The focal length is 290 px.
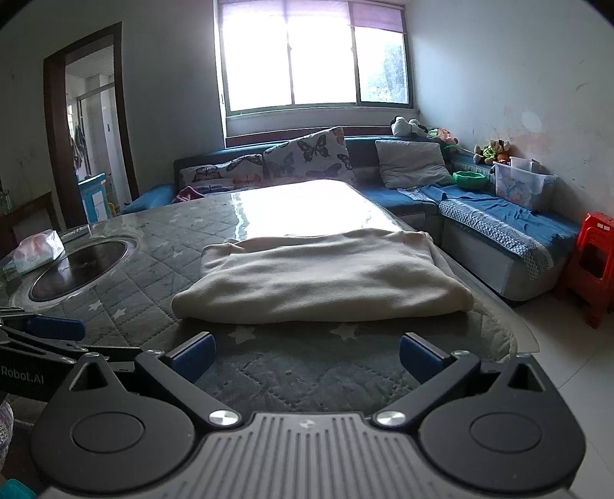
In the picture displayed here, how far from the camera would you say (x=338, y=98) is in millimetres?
2686

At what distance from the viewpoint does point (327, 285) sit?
0.260m

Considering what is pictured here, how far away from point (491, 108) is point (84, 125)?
4.974 meters

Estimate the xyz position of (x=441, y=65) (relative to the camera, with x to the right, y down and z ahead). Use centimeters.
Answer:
(134.3, -198.9, 208.3)

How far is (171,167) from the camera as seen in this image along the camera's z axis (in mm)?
1987

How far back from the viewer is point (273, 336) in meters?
0.239

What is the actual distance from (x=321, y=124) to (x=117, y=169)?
3361 mm

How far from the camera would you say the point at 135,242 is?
0.499m

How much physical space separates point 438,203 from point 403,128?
3.125 ft

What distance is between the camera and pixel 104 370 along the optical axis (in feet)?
0.219

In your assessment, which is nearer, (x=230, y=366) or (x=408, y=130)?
(x=230, y=366)

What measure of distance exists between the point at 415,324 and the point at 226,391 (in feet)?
0.545

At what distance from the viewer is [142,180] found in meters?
1.968

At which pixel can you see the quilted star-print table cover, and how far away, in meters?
[127,292], 0.322 meters

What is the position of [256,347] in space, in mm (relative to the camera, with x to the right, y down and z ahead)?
(-41, 68, 227)

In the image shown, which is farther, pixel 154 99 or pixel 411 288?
pixel 154 99

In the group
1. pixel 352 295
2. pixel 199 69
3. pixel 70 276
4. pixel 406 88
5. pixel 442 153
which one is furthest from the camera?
pixel 406 88

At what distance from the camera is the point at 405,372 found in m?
0.192
